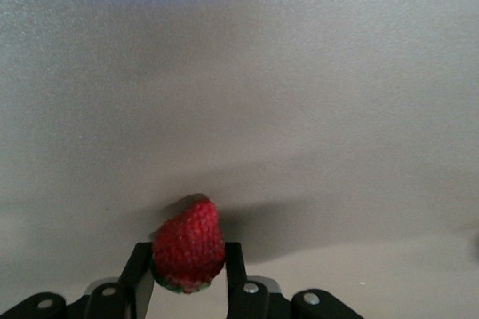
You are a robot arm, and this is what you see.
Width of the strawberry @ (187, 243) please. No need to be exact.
3 centimeters
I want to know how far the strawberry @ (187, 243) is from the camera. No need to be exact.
14 centimeters
